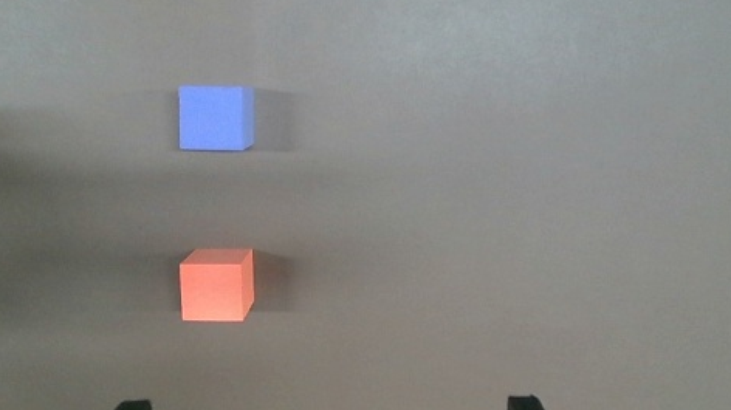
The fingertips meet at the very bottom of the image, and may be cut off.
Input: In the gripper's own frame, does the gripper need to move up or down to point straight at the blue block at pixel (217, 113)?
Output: up
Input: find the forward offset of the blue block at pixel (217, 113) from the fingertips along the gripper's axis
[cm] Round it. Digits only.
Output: 41
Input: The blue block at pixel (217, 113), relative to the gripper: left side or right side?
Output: left
